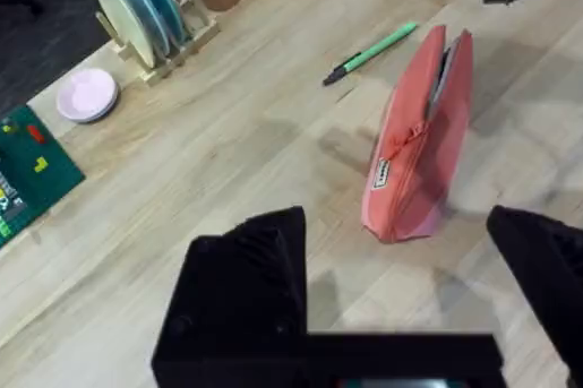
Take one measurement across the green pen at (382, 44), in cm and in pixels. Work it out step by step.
Real span ≈ 14.3 cm
Edge pixels: (323, 82), (415, 23)
Span in the image = sqrt((415 - 323)^2 + (82 - 23)^2) = 109 px
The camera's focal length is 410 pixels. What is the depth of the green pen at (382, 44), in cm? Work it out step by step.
Depth = focal length * real span / span in the image = 410 * 14.3 / 109 = 53.8 cm
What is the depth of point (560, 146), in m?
0.450
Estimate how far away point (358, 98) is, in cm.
50.3
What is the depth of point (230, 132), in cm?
50.8
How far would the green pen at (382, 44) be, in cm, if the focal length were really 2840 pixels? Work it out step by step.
Depth = focal length * real span / span in the image = 2840 * 14.3 / 109 = 372.6 cm
